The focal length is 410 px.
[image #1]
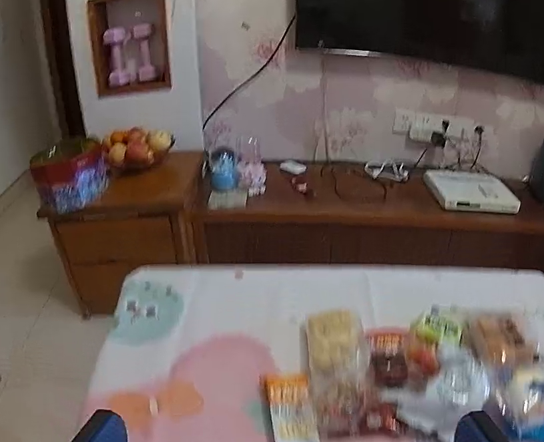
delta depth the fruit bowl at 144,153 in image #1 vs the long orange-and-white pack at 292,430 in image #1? Roughly 0.93 meters farther from the camera.
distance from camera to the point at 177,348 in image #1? Its depth is about 0.46 meters.
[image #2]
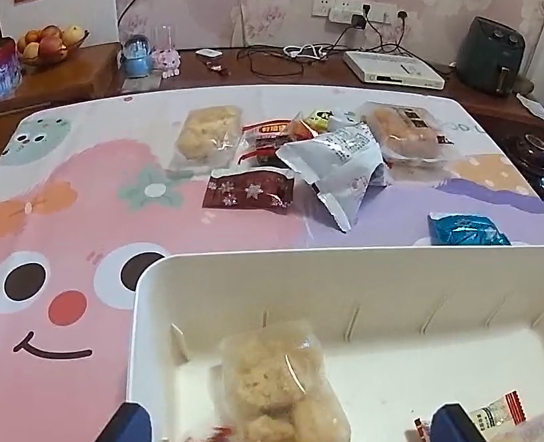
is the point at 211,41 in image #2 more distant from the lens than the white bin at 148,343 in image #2 yes
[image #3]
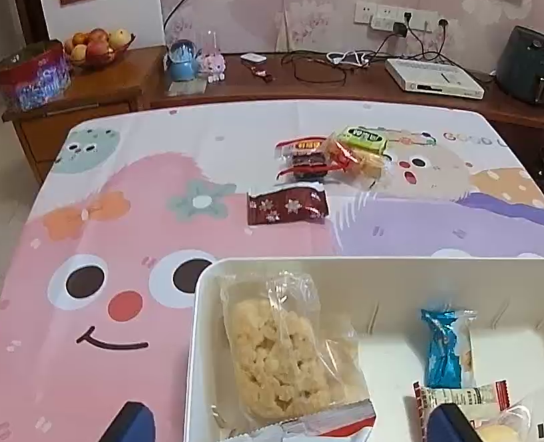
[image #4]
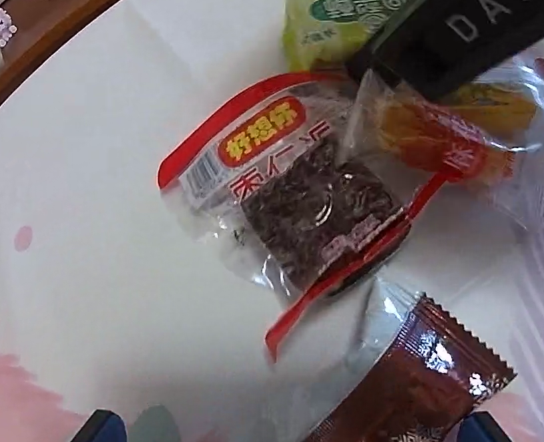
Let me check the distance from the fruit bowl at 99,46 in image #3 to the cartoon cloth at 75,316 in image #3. Best guess: 1.17 meters.
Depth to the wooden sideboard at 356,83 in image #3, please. 1.38 meters.
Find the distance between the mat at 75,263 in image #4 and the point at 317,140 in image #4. Around 0.11 meters, point to point.
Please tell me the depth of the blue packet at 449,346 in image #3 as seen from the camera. Roughly 0.28 meters from the viewpoint.
